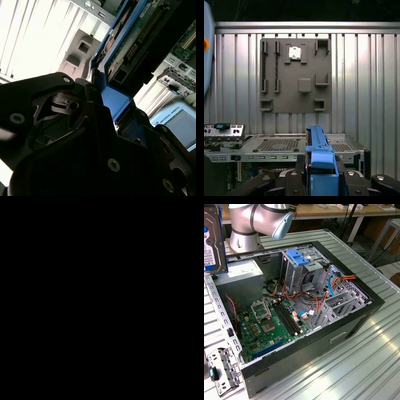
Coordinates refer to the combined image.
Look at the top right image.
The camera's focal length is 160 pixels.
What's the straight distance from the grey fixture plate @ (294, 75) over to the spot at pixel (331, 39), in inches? 6 inches
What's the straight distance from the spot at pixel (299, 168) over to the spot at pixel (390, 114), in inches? 17 inches
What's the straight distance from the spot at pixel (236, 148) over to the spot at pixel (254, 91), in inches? 7 inches
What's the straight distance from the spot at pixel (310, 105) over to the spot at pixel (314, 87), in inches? 2 inches
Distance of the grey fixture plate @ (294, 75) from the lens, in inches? 19 inches
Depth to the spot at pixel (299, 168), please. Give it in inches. 5 inches
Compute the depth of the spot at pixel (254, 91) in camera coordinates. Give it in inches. 19 inches
